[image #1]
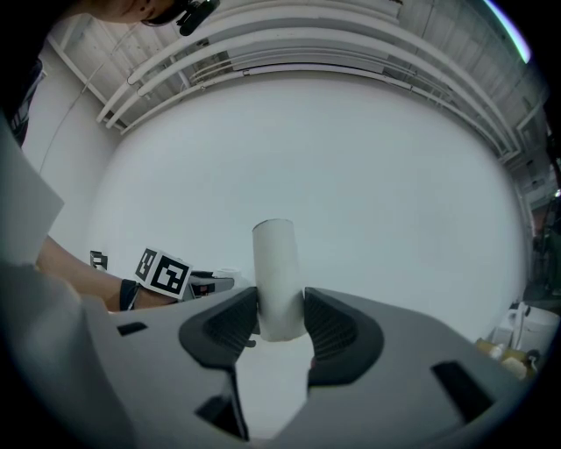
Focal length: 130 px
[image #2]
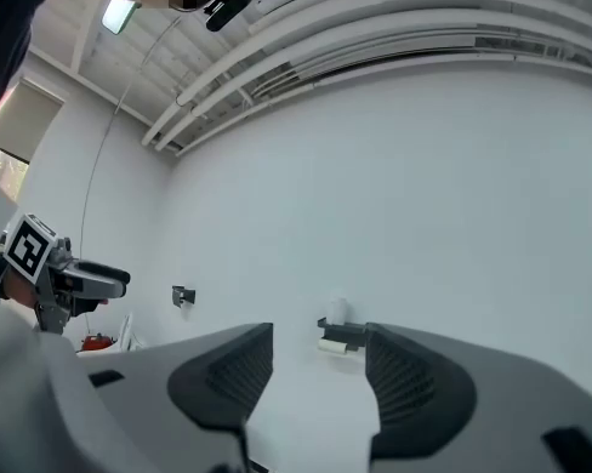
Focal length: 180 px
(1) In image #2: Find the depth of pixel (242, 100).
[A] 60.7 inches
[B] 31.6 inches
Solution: A
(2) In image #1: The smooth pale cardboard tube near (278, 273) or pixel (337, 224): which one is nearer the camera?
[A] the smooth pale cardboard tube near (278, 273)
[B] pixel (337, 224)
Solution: A
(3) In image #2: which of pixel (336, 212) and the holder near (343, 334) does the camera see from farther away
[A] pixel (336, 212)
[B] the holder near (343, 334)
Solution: A
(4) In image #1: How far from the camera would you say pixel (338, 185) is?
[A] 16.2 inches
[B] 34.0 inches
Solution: A
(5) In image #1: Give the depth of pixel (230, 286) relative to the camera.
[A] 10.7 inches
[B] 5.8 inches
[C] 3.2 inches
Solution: A
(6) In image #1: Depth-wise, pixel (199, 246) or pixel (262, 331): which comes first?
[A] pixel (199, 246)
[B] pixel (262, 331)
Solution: B
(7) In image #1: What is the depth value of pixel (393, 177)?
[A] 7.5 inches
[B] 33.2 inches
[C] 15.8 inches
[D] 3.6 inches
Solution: C
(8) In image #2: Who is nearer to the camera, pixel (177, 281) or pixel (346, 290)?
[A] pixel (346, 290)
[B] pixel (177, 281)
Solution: A
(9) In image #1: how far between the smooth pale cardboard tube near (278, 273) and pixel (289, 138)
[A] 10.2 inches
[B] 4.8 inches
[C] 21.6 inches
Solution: C
